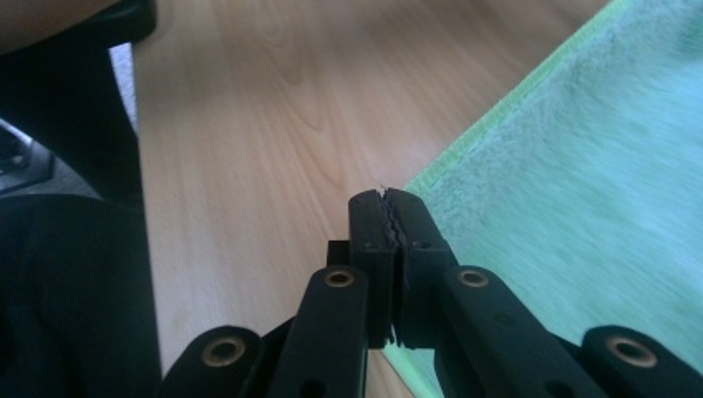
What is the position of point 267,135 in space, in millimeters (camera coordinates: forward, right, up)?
(203, -47, 36)

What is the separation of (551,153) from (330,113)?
0.118m

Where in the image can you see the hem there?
(441, 166)

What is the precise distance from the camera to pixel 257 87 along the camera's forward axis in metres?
0.222

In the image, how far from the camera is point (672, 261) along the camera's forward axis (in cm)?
14.4

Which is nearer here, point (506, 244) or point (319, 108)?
point (506, 244)

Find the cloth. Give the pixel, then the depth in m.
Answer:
(597,166), 0.175 m

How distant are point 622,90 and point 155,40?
0.984 feet

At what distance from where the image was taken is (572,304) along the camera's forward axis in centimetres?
14.0

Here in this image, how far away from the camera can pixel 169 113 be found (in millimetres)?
220

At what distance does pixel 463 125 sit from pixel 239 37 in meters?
0.164

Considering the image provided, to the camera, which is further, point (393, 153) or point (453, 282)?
point (393, 153)

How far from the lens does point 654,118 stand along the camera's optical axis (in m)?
0.184

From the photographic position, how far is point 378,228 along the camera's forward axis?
3.36 inches

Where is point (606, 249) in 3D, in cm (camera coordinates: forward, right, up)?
(15.4, 11.0, -2.2)

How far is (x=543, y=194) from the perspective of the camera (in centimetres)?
17.0

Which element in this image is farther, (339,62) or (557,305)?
(339,62)

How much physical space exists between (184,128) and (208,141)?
20 millimetres

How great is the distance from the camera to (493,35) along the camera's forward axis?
22.0 cm
